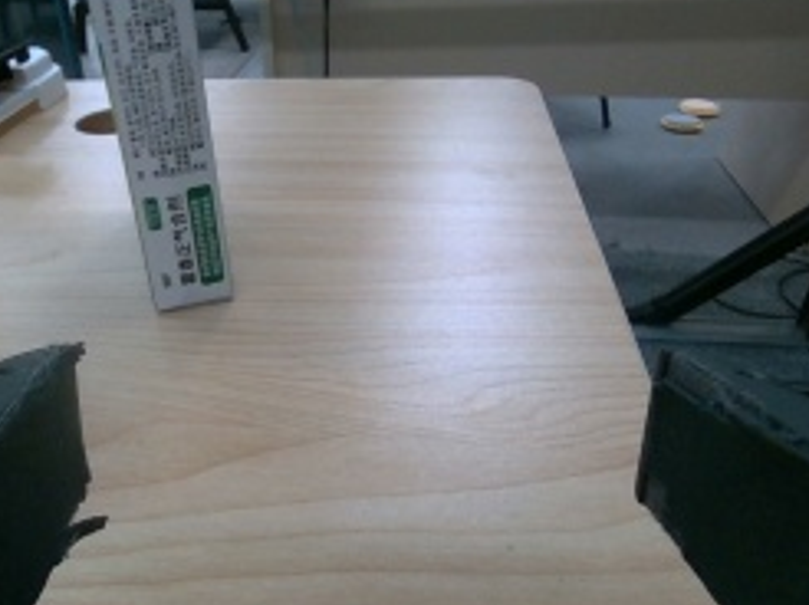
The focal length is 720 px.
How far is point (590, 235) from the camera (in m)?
0.284
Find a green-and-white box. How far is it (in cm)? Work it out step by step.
Pixel: (120, 1)
Edges: (120, 131), (204, 118)
Apparent size = sqrt((204 - 120)^2 + (131 - 118)^2) = 85 px
Physical size: about 2.5 cm
Distance = focal length * physical size / apparent size = 720 * 2.5 / 85 = 21.2 cm
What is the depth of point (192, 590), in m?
0.158
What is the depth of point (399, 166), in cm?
35.1
